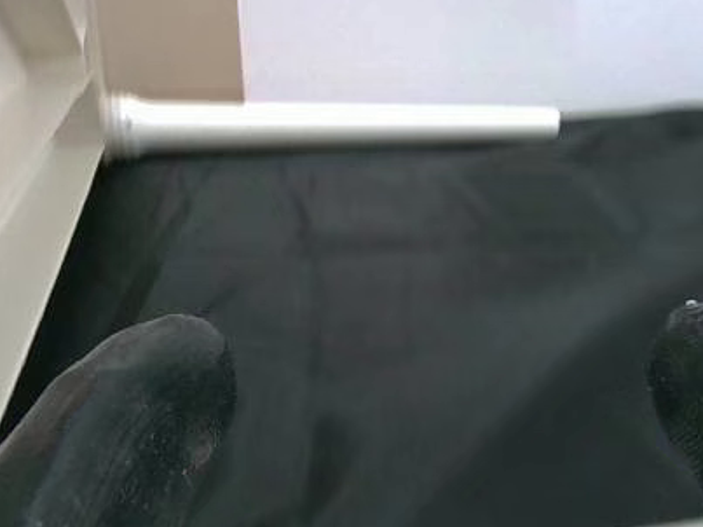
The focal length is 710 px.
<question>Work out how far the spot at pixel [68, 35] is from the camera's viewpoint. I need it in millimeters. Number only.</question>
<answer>379</answer>
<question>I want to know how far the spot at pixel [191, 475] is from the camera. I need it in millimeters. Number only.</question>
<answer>81</answer>
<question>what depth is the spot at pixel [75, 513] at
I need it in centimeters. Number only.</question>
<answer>6.0</answer>
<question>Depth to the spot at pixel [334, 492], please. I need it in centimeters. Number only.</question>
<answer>23.6</answer>
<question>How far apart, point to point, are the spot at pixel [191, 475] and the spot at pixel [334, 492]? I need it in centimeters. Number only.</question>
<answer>16.4</answer>
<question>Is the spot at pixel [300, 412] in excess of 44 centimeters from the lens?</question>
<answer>no</answer>
